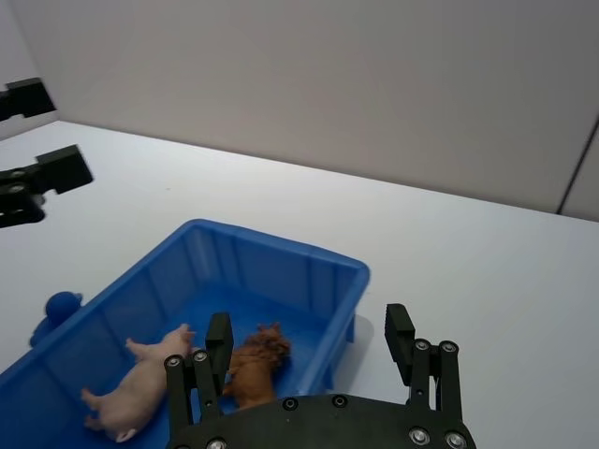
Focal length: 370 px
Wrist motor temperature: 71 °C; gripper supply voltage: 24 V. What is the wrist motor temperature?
The wrist motor temperature is 71 °C.
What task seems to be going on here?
The robot seems to be putting toy animals into a bin or taking them out of it.
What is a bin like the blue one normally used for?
It is normally used for holding and storing things.
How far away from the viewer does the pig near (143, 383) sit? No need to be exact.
The pig near (143, 383) sits about 10 in away.
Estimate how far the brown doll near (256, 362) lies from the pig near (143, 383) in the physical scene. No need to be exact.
I'd say 3 in.
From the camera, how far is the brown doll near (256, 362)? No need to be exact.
Looks like 10 in.
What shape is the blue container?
The blue container is rectangular with rounded corners.
